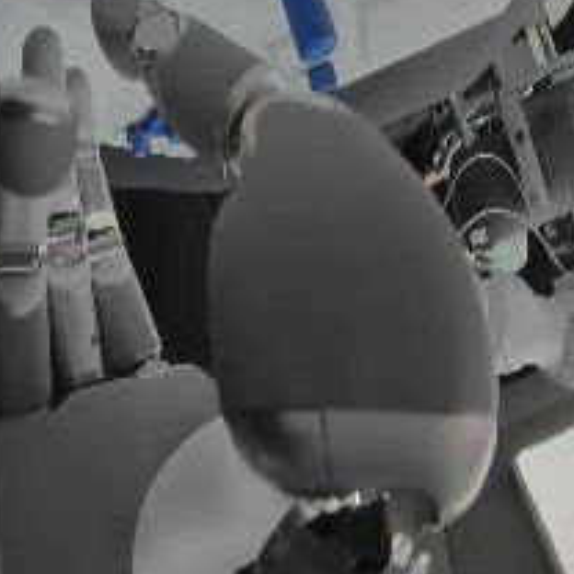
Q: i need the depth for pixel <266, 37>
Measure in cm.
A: Around 20.4 centimeters.
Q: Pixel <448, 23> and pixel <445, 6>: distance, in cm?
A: approx 5.5 centimeters
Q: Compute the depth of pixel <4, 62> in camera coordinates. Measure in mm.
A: Somewhere near 122 millimeters.
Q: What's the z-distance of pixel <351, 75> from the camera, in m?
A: Maybe 0.359 meters.
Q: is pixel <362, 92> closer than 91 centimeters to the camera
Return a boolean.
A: true
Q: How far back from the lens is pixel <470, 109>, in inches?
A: Estimated at 48.9 inches.
